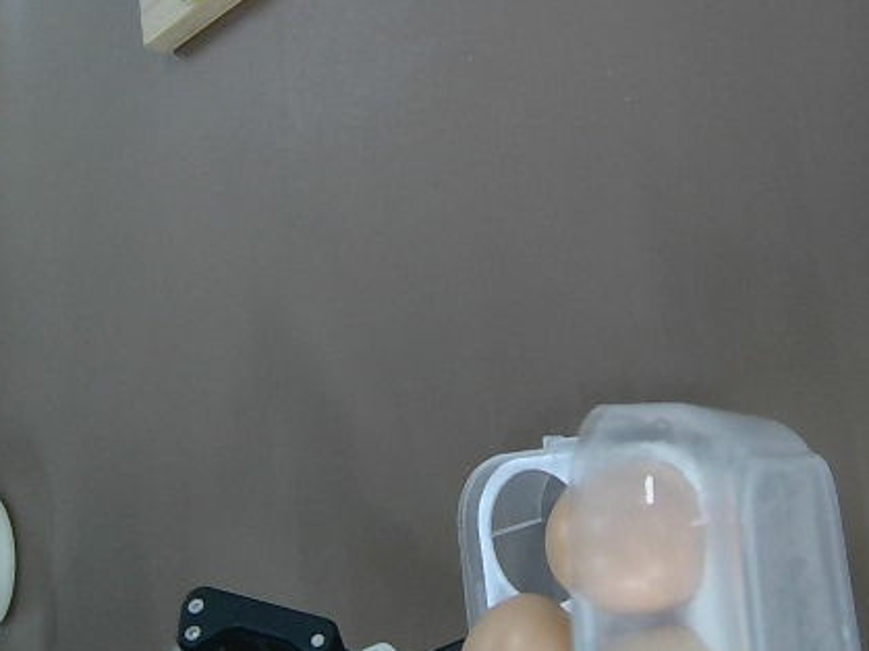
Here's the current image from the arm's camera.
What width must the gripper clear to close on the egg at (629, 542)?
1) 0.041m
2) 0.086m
1
